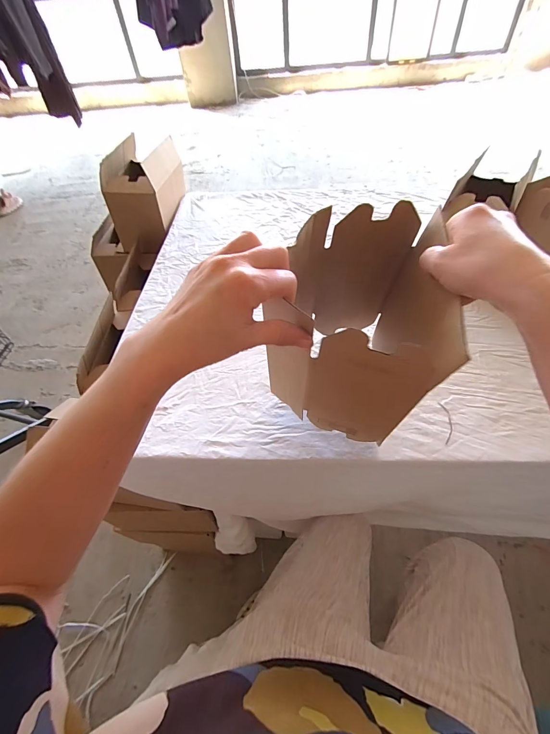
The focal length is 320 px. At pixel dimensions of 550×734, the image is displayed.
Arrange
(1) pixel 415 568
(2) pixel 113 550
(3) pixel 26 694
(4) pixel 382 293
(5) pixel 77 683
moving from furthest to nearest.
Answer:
(2) pixel 113 550 → (5) pixel 77 683 → (1) pixel 415 568 → (4) pixel 382 293 → (3) pixel 26 694

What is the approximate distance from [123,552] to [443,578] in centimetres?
95.8

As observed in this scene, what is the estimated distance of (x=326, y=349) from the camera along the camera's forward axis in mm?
282

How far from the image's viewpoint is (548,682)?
2.649 feet

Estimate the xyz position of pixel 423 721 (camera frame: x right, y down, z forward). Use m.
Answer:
(0.149, 0.355, 0.325)

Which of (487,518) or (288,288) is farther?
(487,518)

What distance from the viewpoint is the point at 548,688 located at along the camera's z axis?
2.639 feet

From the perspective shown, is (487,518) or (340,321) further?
(487,518)

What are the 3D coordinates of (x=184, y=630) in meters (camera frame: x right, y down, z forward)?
(-0.256, 0.747, 0.920)

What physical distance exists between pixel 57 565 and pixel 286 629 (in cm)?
35.5

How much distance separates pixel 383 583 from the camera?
3.113ft

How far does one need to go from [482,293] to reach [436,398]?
11.55 inches

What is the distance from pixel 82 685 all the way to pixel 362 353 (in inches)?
45.37

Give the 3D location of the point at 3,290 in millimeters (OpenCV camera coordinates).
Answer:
(-1703, -478, 2034)

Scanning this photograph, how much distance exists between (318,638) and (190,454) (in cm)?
31.1

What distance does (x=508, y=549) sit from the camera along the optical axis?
0.96 meters

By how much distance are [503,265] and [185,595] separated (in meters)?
1.13

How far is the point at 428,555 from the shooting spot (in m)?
0.64

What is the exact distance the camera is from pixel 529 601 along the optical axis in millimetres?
893

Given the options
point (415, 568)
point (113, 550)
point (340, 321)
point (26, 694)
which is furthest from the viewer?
point (113, 550)

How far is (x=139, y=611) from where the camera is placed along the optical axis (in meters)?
0.94

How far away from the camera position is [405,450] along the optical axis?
44.2 centimetres

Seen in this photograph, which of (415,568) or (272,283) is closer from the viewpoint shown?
(272,283)
